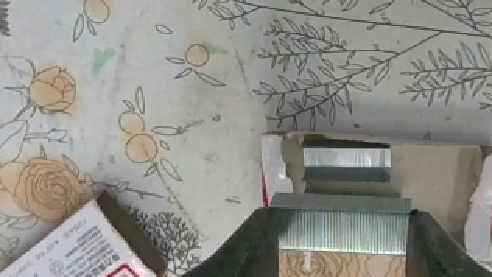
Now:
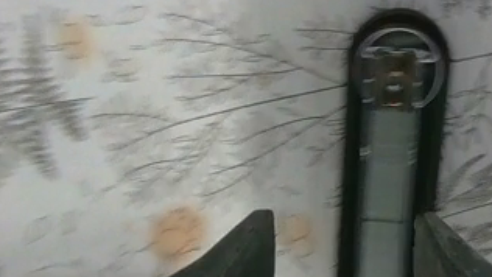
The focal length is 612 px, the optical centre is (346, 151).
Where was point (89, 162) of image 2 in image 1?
out of view
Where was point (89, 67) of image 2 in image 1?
out of view
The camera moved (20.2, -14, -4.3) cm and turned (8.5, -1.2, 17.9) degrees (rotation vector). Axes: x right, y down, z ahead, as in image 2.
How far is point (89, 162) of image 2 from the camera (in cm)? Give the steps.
Same point in image 1: out of view, so can't triangulate
Estimated depth ≈ 22.8 cm
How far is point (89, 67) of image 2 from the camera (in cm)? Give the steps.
Same point in image 1: out of view, so can't triangulate
Estimated depth ≈ 22.3 cm
